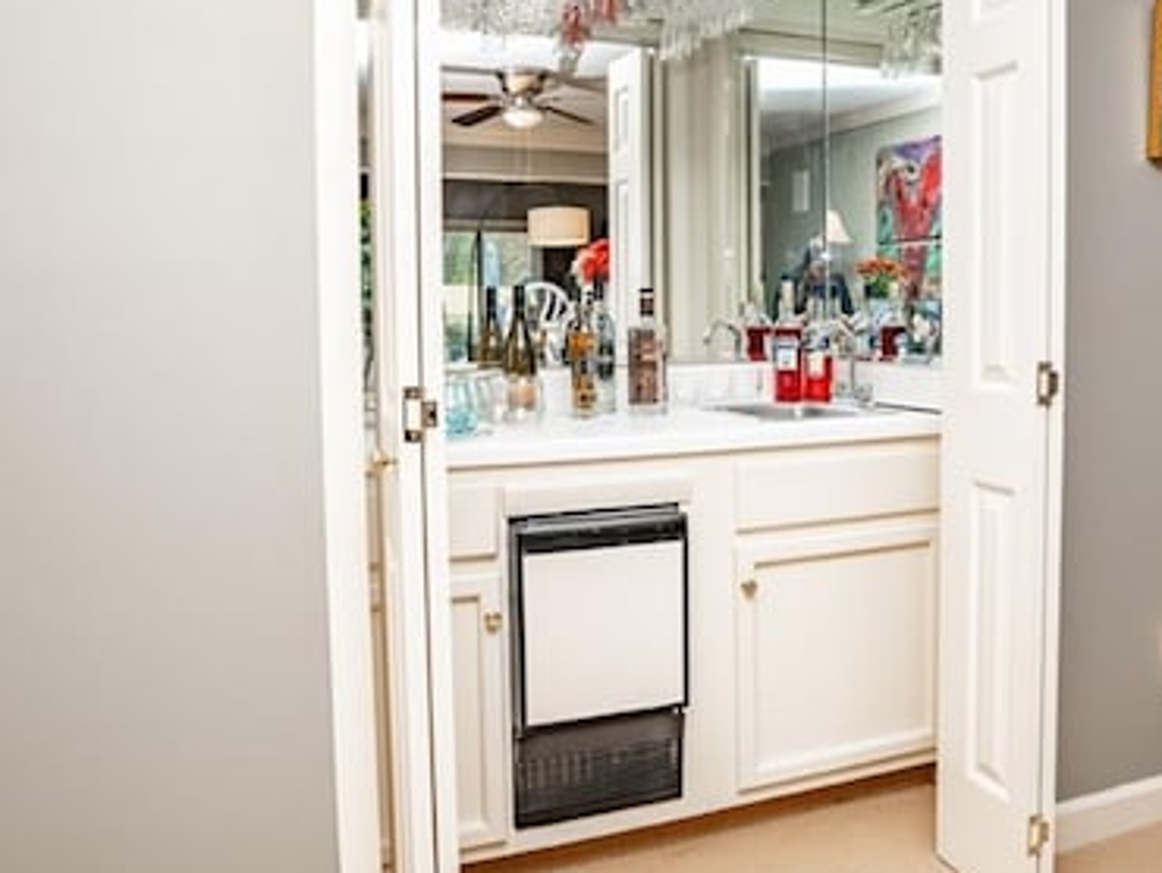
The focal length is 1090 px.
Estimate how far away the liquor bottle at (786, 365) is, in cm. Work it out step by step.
Endpoints: (785, 327), (787, 404)
True size ≈ 21.5 cm
Size in pixels = √((787 − 785)² + (404 − 327)²) = 77 px
Distance = focal length × true size ÷ size in pixels = 1090 × 21.5 ÷ 77 = 304.4 cm
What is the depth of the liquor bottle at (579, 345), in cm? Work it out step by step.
Endpoints: (583, 289), (583, 415)
True size ≈ 31.6 cm
Size in pixels = 415 − 289 = 126 px
Distance = focal length × true size ÷ size in pixels = 1090 × 31.6 ÷ 126 = 273.4 cm
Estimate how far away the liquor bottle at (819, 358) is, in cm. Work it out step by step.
Endpoints: (817, 323), (817, 404)
True size ≈ 22.6 cm
Size in pixels = 404 − 323 = 81 px
Distance = focal length × true size ÷ size in pixels = 1090 × 22.6 ÷ 81 = 304.1 cm
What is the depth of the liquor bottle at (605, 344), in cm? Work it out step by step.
Endpoints: (604, 292), (608, 412)
True size ≈ 32.8 cm
Size in pixels = √((608 − 604)² + (412 − 292)²) = 120 px
Distance = focal length × true size ÷ size in pixels = 1090 × 32.8 ÷ 120 = 297.9 cm
